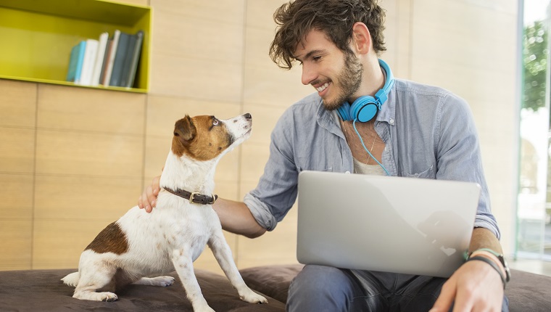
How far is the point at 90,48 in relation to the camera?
326 cm

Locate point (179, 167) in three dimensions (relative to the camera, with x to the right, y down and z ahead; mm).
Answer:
(-315, 37, 1670)

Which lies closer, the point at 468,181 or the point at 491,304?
the point at 491,304

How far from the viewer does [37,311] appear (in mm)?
1329

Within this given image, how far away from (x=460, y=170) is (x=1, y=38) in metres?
3.07

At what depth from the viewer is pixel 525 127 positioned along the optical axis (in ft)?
16.8

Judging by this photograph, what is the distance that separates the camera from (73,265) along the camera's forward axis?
10.5ft

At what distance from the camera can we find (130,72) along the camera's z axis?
3.38 meters

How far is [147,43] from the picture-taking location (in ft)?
11.0

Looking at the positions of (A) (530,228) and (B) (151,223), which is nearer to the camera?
(B) (151,223)

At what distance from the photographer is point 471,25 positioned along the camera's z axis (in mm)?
4832

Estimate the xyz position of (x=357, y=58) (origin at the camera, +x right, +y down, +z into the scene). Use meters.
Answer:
(0.29, -0.35, 1.81)

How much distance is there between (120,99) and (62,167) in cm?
56

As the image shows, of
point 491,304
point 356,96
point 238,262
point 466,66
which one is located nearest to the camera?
point 491,304

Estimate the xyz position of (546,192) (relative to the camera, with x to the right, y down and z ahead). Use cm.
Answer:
(272, 37, 511)

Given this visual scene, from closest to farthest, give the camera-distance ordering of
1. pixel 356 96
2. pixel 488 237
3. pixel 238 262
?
1. pixel 488 237
2. pixel 356 96
3. pixel 238 262

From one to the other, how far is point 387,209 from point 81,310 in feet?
2.83

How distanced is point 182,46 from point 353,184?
2629mm

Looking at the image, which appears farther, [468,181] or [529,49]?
[529,49]

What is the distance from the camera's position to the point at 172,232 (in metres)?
1.57

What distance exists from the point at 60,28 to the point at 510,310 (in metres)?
3.21

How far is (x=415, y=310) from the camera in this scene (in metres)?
1.36

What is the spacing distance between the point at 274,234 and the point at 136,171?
3.69 feet
